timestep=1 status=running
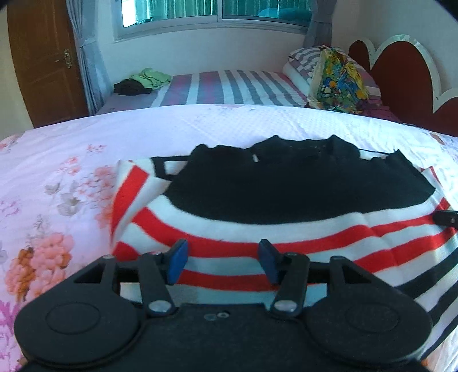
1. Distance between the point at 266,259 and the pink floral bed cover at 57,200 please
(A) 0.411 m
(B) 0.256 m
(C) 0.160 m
(B)
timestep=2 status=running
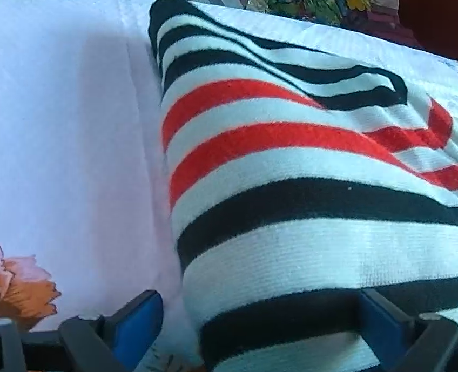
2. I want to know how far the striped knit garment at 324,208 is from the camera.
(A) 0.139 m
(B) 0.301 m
(A)
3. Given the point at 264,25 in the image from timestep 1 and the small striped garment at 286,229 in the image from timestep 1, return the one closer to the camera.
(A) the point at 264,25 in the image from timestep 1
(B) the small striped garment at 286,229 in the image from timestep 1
(B)
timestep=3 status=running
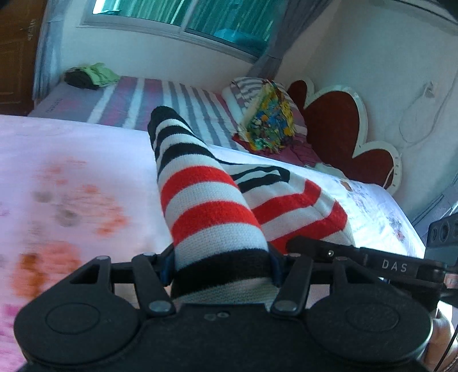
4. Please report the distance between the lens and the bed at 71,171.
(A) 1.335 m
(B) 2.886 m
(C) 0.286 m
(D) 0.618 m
(C)
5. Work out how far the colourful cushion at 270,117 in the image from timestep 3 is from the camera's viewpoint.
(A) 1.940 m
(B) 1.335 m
(B)
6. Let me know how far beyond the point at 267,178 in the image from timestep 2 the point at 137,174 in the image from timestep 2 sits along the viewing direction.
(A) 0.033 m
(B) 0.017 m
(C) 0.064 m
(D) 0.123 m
(C)
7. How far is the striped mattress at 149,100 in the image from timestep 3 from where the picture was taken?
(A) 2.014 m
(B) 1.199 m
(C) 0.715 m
(B)
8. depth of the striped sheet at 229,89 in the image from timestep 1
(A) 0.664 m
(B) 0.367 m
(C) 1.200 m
(C)
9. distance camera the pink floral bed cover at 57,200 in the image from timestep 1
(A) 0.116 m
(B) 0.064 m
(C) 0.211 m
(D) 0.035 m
(C)
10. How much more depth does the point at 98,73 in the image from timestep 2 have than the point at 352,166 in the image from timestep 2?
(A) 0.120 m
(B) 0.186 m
(A)
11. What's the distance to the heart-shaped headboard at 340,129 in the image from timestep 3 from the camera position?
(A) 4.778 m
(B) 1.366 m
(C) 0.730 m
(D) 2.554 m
(B)
